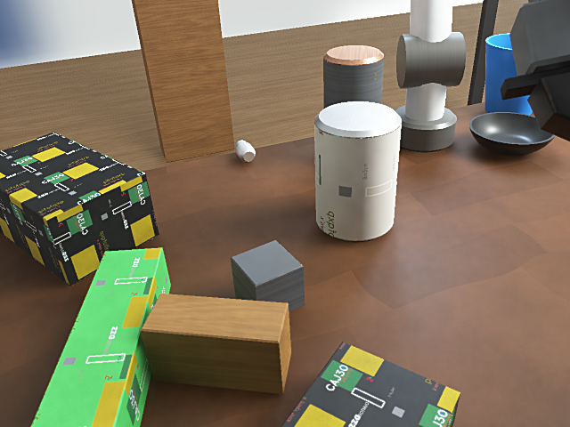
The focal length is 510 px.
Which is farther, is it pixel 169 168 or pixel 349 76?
pixel 169 168

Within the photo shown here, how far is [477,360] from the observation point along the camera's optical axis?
34.2 cm

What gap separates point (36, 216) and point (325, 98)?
324 millimetres

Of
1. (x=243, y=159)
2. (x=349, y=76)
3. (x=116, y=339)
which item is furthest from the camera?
(x=243, y=159)

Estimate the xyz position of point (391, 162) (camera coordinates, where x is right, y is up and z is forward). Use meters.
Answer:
(0.090, 0.043, 0.426)

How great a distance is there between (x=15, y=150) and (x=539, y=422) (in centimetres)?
50.4

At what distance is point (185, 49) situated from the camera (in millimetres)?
2374

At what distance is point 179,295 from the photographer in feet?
1.114

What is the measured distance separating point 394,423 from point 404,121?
409 mm

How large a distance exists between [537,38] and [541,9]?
0.013 meters

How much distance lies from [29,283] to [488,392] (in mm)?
372

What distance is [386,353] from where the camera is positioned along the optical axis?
1.153ft

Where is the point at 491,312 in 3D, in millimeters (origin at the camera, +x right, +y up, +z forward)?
(155, -75, 380)

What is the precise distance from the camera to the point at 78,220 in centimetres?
41.5

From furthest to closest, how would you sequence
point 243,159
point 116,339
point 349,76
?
point 243,159, point 349,76, point 116,339

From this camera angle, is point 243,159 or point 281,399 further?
point 243,159

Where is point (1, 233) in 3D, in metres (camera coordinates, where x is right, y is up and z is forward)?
(-0.282, -0.020, 0.503)

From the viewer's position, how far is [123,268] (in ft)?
1.252

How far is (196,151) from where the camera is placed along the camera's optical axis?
8.694 ft

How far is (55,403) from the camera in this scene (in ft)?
0.923

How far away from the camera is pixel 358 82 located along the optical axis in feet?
1.760

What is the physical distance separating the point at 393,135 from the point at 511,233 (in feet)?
0.501
